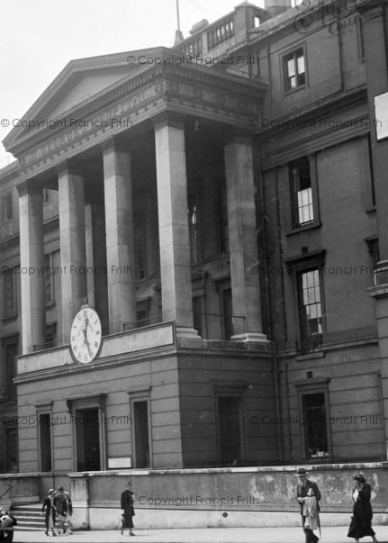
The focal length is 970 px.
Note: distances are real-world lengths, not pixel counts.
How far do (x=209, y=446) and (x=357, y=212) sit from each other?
33.1 ft

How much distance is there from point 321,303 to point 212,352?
4.62m

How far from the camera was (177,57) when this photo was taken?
120 ft

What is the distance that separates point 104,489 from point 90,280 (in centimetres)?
1408

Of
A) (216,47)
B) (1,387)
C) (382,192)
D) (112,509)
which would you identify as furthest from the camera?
(1,387)

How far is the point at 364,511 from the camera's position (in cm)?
2014

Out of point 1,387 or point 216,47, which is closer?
point 216,47

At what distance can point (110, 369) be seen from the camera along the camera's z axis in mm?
38404

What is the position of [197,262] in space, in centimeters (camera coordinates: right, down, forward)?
(15, -39, 4166)

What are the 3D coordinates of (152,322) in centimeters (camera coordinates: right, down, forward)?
(-185, 229, 4350)

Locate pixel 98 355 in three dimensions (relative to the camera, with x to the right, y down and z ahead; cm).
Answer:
(-380, 334, 3881)

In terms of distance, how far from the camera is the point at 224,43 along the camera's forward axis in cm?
4186

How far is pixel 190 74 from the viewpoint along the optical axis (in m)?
37.3

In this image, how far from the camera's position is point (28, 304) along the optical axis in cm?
4377

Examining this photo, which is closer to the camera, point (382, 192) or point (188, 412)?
point (382, 192)

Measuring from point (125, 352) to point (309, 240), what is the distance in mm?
8237

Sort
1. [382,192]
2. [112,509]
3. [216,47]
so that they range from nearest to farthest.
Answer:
[382,192]
[112,509]
[216,47]

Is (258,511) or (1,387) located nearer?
(258,511)

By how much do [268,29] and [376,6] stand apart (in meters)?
11.6

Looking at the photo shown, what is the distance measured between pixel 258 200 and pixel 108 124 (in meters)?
6.79

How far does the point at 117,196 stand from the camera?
1528 inches

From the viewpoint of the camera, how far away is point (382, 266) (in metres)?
27.2

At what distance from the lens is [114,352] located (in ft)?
124
